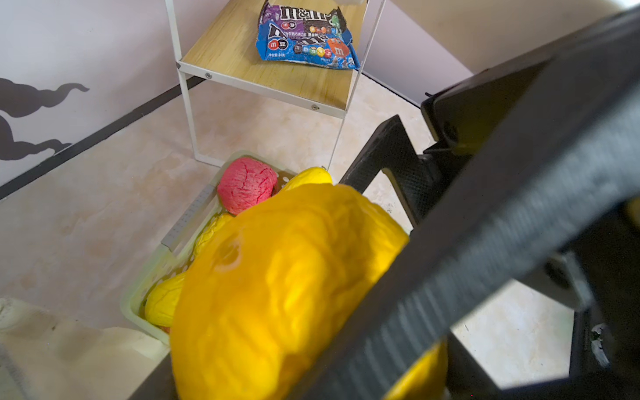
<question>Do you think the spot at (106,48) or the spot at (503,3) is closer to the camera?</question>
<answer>spot at (503,3)</answer>
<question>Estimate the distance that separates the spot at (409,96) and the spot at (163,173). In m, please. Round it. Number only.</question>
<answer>0.55</answer>
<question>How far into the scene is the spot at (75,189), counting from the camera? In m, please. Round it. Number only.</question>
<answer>0.39</answer>
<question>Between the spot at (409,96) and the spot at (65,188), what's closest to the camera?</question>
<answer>spot at (65,188)</answer>
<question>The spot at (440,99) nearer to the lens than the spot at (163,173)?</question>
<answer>Yes.</answer>
